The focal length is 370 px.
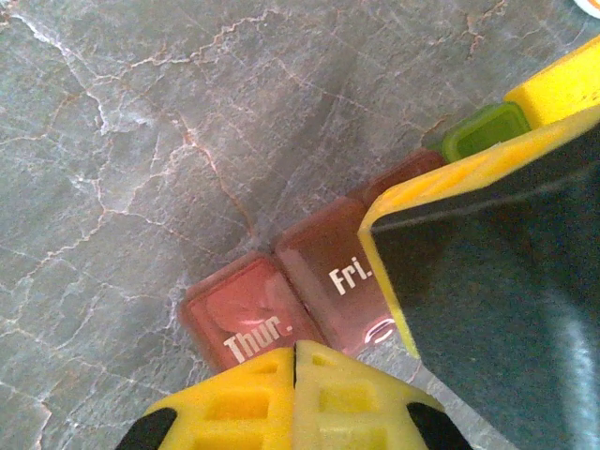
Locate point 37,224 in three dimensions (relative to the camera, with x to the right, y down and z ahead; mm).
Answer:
(-73, 0, 104)

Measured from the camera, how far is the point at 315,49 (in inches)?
4.79

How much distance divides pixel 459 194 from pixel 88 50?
11.1 cm

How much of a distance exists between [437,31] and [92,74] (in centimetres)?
11.6

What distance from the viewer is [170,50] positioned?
0.11 metres

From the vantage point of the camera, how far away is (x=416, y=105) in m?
0.13

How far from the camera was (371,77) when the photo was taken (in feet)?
0.41

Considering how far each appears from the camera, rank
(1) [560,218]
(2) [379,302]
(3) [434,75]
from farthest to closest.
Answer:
(3) [434,75] > (2) [379,302] > (1) [560,218]

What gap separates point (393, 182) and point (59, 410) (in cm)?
11.6

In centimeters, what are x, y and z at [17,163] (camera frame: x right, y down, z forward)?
(-7.8, -1.8, 10.3)

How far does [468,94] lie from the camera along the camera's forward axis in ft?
0.44

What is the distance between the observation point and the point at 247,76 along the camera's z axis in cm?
11.7

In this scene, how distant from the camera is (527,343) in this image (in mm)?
47

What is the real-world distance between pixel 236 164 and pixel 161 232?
31mm

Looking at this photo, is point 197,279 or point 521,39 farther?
point 521,39

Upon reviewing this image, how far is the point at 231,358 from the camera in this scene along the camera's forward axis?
0.10 metres

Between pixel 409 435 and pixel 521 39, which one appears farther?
pixel 521 39

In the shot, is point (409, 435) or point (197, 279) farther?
point (197, 279)

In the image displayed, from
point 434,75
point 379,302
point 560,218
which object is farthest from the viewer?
point 434,75

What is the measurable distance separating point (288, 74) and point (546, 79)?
0.251 feet

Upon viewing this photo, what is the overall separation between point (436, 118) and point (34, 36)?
0.422ft

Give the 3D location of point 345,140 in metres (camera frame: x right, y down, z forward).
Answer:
(0.017, -0.029, 0.124)

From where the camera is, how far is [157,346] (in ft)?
0.36
